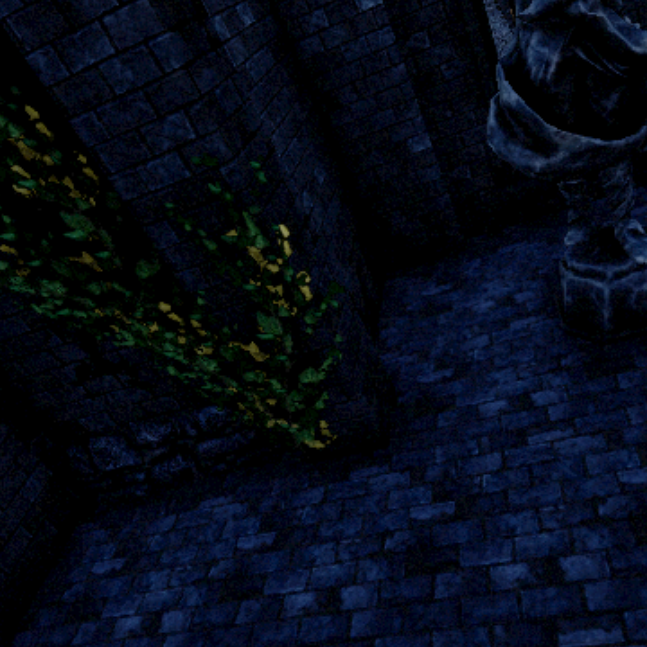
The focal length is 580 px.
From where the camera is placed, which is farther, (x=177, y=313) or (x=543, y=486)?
(x=177, y=313)

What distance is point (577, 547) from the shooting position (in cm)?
342

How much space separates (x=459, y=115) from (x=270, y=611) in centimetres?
523

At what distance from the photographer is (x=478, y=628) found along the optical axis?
131 inches

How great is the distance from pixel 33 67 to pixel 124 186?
2.53ft

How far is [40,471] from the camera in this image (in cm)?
578

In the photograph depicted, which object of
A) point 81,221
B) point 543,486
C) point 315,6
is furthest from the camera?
point 315,6

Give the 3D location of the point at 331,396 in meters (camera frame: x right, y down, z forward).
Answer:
(0.10, 0.59, 4.62)

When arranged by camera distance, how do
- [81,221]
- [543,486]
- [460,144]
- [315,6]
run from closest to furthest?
[543,486], [81,221], [315,6], [460,144]

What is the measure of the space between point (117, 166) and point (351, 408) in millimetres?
2416

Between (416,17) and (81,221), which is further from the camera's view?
(416,17)

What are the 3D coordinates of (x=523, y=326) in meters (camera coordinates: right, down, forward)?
(1.95, 0.03, 5.33)

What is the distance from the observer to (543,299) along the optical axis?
5.52m

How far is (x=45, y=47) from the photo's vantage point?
341 cm

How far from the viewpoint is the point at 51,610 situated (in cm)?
516

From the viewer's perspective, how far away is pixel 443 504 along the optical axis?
13.6ft

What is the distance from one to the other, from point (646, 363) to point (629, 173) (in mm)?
1513

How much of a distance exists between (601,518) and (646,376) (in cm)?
132

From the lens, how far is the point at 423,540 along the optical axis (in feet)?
13.1

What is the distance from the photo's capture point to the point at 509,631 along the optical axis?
10.6 feet

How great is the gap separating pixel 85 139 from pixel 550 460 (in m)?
3.75

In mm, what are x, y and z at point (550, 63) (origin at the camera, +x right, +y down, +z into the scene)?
(1528, -1722, 3691)

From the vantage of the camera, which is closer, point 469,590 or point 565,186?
point 469,590
